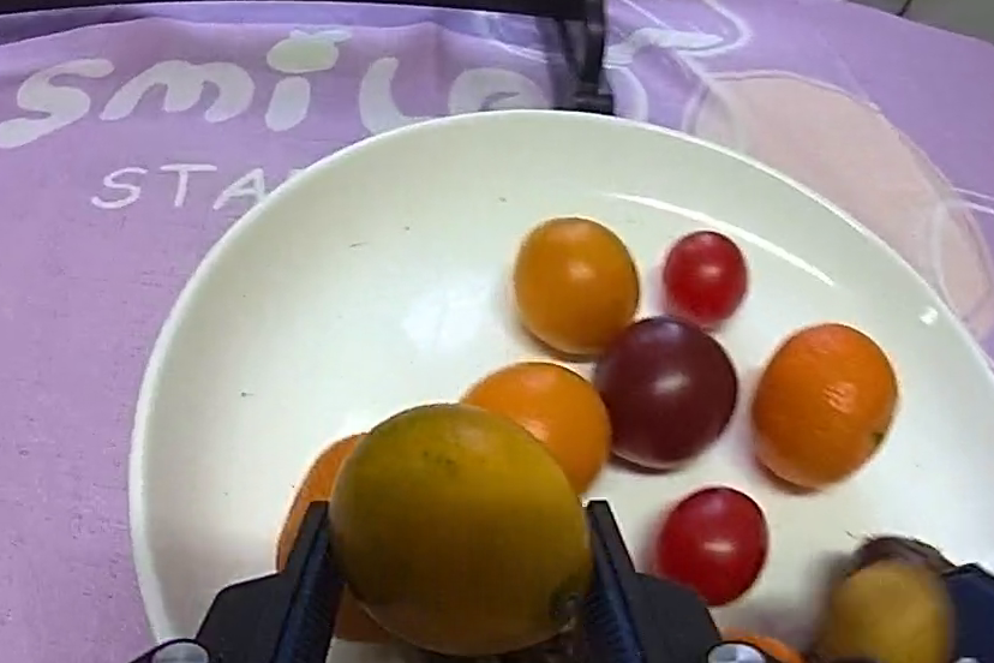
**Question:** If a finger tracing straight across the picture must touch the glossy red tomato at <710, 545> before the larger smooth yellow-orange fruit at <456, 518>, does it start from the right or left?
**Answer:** right

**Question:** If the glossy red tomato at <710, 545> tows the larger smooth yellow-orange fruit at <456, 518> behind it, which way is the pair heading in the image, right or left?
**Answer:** right

